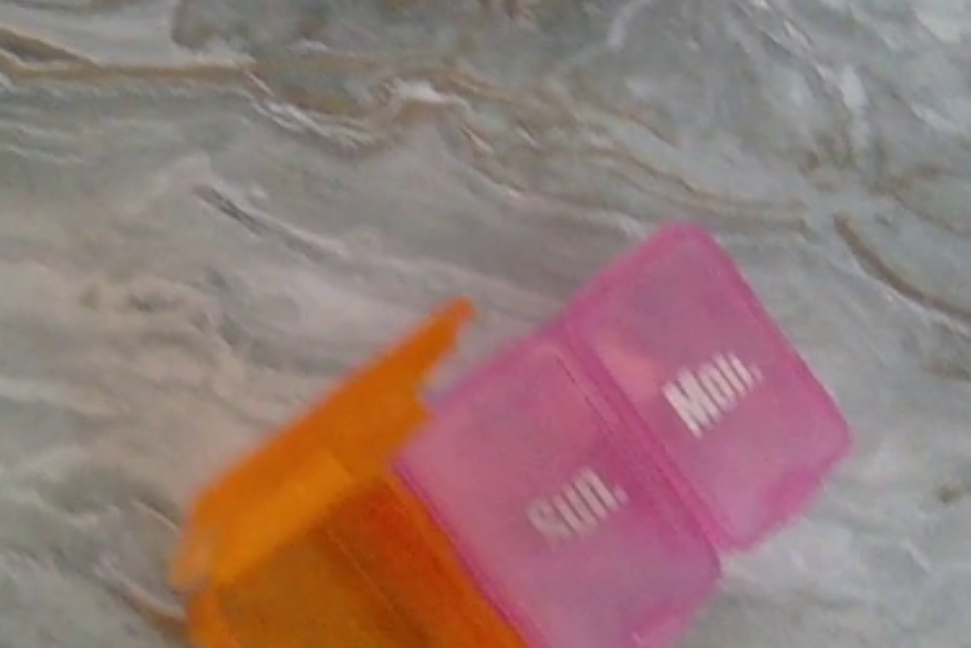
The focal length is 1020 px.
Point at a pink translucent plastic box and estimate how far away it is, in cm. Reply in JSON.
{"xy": [653, 431], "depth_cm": 12.8}
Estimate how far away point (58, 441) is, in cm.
12.8
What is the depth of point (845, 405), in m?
0.167
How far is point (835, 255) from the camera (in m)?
0.174
